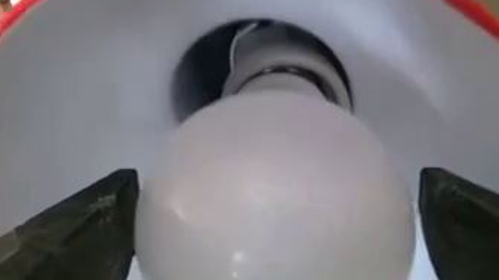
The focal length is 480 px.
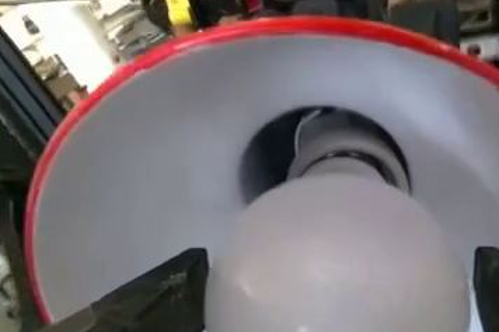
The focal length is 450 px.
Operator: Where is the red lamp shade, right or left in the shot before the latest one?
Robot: left
